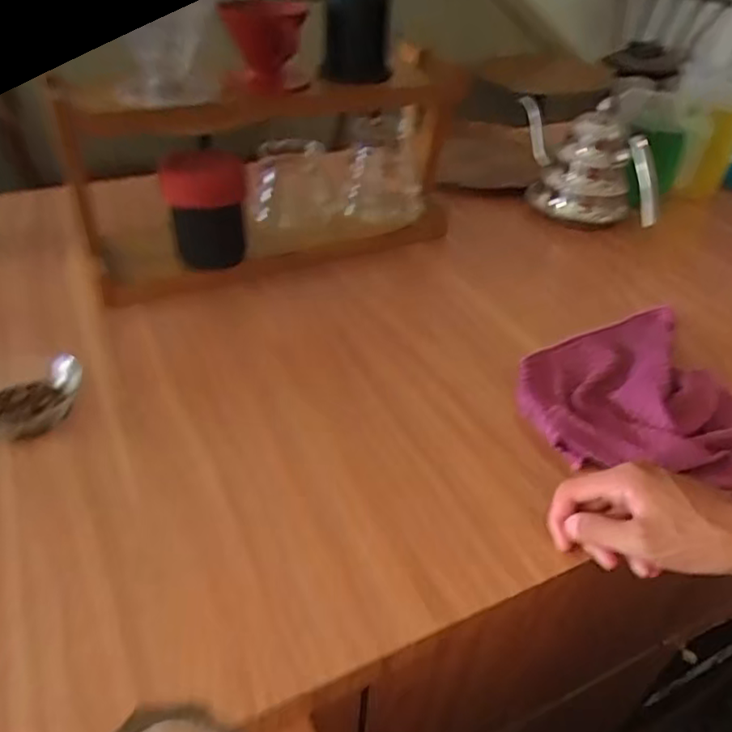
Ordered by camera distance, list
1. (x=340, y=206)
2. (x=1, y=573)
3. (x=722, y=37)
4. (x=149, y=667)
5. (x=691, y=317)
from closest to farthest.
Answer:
(x=149, y=667) < (x=1, y=573) < (x=691, y=317) < (x=340, y=206) < (x=722, y=37)

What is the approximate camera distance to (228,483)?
47.7cm

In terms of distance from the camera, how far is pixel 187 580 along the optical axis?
0.413m

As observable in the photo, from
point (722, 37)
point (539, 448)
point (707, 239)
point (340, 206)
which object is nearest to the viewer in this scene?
point (539, 448)

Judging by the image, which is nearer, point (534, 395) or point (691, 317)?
point (534, 395)

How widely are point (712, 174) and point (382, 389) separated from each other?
25.00 inches

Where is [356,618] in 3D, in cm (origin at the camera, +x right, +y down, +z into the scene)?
(-0.6, 16.4, 39.6)

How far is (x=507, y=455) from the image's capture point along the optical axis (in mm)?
516

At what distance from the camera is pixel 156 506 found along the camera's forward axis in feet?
1.486

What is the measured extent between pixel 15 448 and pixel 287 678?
30.3 cm

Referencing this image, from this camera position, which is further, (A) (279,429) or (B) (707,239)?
(B) (707,239)

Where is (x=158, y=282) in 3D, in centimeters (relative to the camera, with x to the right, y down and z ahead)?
(-23.2, -9.4, 68.2)

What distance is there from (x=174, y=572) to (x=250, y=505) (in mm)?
73

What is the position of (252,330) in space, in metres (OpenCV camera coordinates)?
(-0.114, -0.035, 0.609)

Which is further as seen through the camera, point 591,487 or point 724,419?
point 724,419

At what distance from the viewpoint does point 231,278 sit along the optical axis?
2.251ft

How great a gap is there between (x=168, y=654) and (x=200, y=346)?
295 millimetres

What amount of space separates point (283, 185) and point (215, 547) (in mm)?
458

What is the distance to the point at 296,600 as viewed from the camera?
1.341 ft

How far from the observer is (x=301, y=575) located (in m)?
0.423

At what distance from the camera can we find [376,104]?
2.191 ft

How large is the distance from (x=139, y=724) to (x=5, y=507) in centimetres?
26.5

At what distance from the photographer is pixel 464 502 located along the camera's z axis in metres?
0.480
